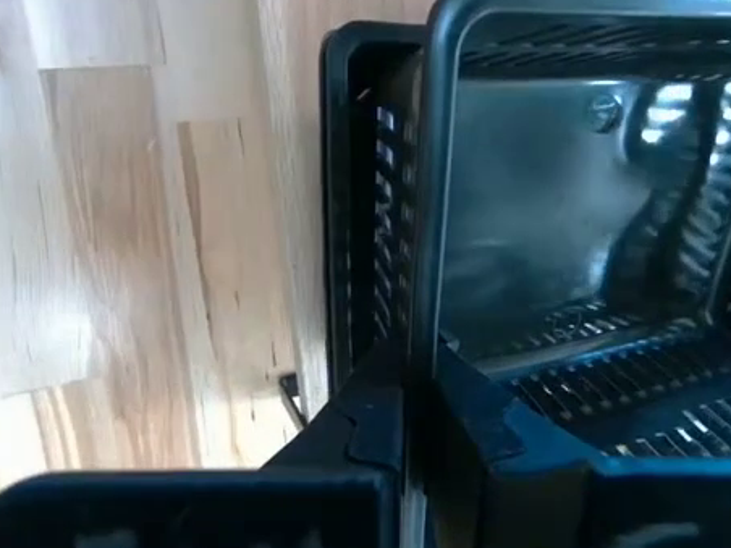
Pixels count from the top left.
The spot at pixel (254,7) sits 205 mm from the camera.
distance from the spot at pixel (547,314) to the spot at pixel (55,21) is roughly 225 mm
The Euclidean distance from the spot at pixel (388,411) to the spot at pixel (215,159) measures 166 mm.
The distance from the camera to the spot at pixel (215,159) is 211 mm.
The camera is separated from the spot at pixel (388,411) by 72 mm.
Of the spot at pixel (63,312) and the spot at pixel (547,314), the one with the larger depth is the spot at pixel (547,314).
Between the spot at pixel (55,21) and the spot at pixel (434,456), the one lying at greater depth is the spot at pixel (55,21).
